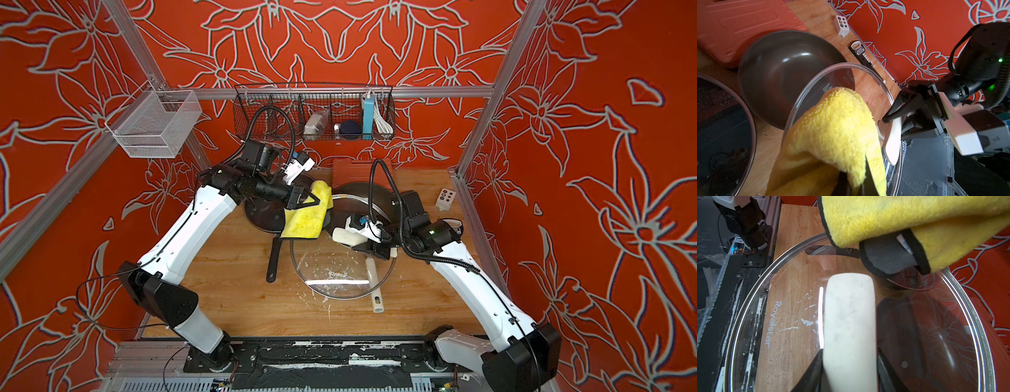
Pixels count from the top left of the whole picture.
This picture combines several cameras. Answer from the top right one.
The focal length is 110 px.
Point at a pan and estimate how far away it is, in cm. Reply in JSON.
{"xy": [785, 67], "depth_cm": 35.9}
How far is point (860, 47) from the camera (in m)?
0.608
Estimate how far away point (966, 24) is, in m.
0.451
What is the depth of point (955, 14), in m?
0.448
